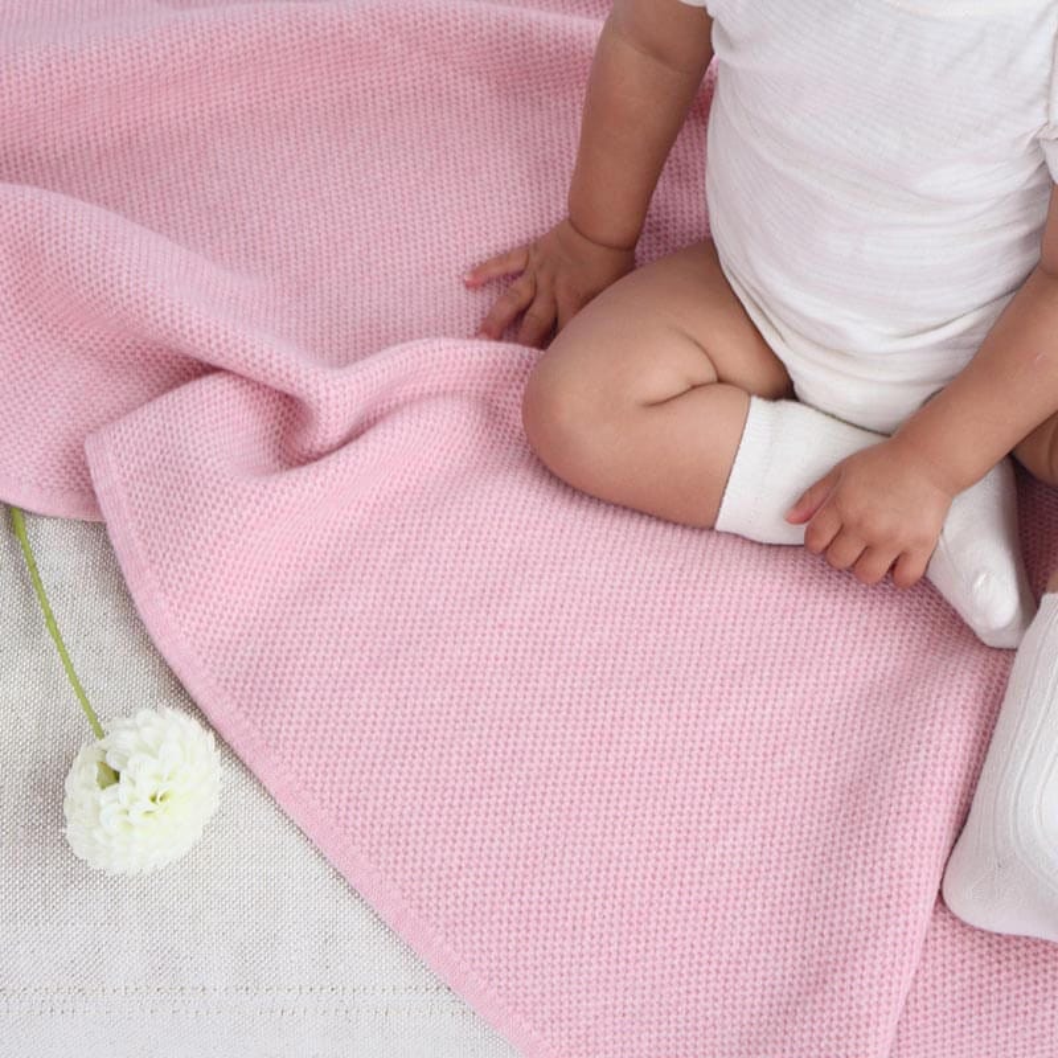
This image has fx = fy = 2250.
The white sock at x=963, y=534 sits 82.4 cm from the camera.
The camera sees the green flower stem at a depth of 82.6 cm.
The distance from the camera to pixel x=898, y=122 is 76.5 cm.
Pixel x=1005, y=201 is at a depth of 78.7 cm.
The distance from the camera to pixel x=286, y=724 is 81.7 cm.
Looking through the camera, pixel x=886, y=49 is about 75.0 cm away.
